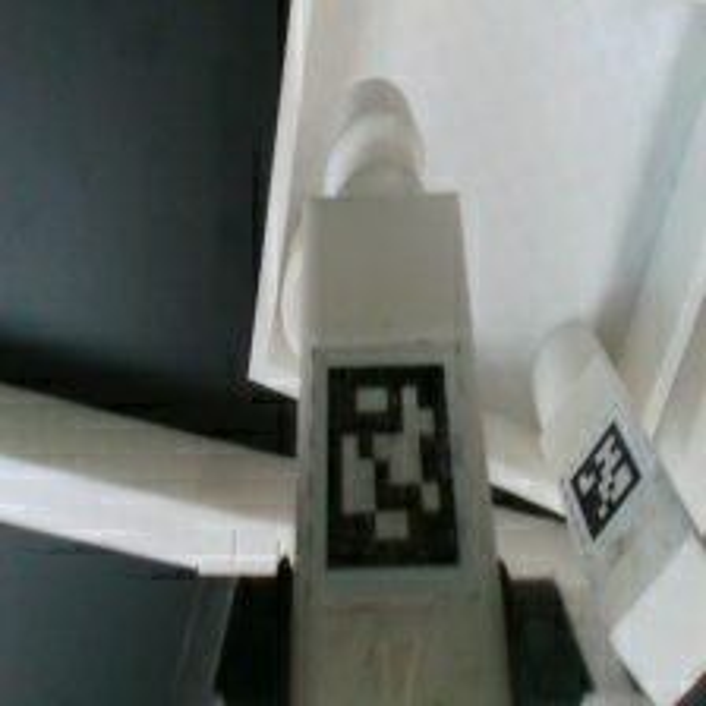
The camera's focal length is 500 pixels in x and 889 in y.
depth check: the spot at pixel column 36, row 549 beyond the spot at pixel column 401, row 70?
=> yes
Can you tell how far the spot at pixel column 212, row 323 is from the camera?
=> 226 mm
Now find how far the spot at pixel column 606, row 278 is from the spot at pixel column 433, row 108.
=> 89 mm
Say how far the spot at pixel column 562, row 345 is from the spot at pixel column 36, row 549.
=> 268 mm
At what distance from the camera does the spot at pixel column 61, row 559 appear?
=> 261 mm
Can you tell how far the spot at pixel column 433, row 108 is from the camera?
=> 200 mm
How far does the camera sit from the spot at pixel column 606, row 278?
=> 220 mm
What's the camera depth reading for the spot at pixel column 562, row 345?
=> 222 mm
